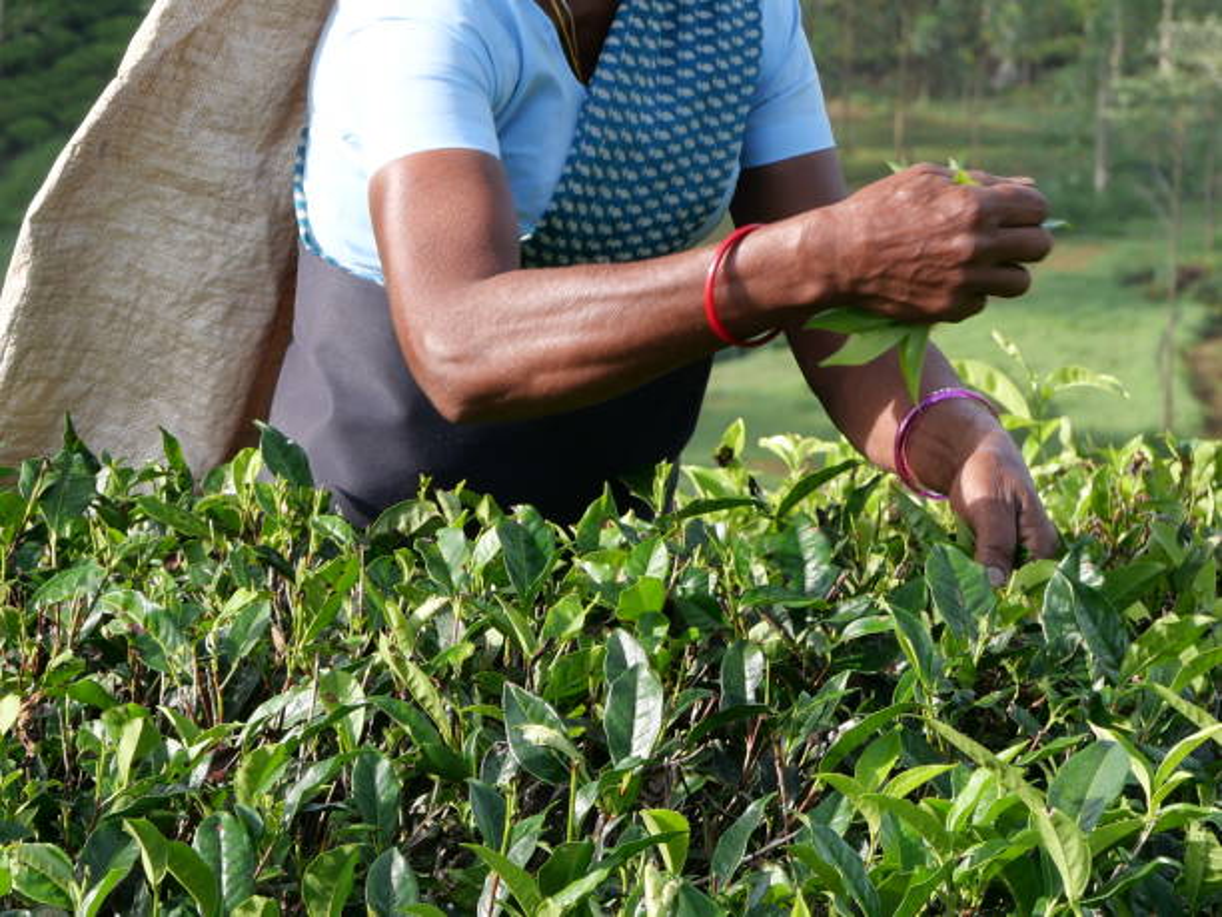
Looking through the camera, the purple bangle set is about 1.75 metres away.
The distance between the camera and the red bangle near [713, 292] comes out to 1.42 metres.
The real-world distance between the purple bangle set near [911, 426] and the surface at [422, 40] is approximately 0.42 metres.
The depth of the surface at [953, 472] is 1.72 metres.
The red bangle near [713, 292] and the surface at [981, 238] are 0.15 metres apart.
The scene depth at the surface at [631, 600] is 1.39 metres.
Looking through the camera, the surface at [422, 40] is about 1.59 metres away.
